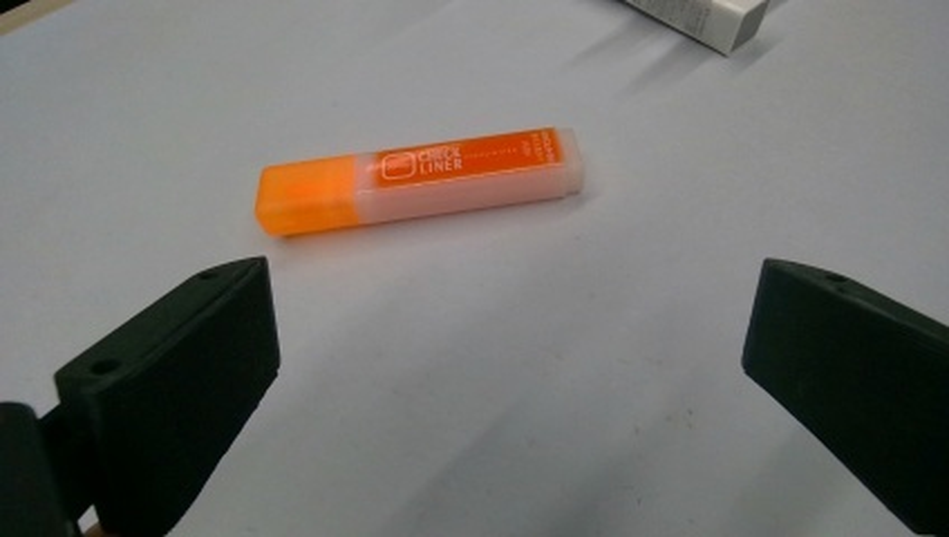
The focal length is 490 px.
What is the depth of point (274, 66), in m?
0.248
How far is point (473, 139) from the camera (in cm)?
17.7
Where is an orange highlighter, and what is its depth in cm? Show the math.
Pixel: (455, 175)
Edge pixels: (256, 203), (580, 158)
Span in pixels = sqrt((580 - 256)**2 + (203 - 158)**2) = 327 px
True span ~ 11.6 cm
Distance = focal length * true span / span in pixels = 490 * 11.6 / 327 = 17.4 cm
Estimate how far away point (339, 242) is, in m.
0.183
